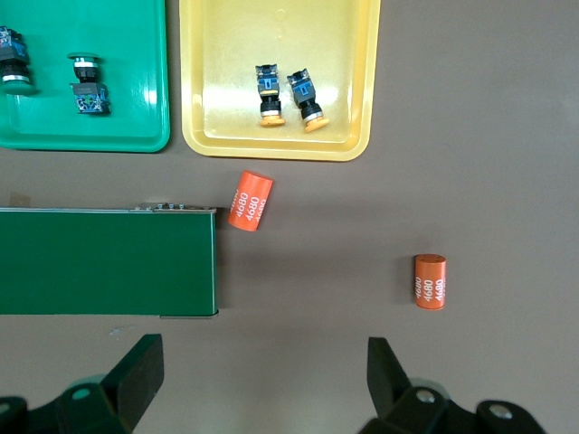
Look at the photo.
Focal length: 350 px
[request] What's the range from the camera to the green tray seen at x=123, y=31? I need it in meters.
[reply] 0.483 meters.
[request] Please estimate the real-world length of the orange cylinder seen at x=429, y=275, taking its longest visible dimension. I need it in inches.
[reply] 3.4 inches.
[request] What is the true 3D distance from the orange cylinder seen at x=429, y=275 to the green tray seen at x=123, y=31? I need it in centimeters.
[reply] 57.1 centimeters.
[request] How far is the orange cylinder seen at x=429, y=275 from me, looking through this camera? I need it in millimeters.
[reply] 542 millimeters.
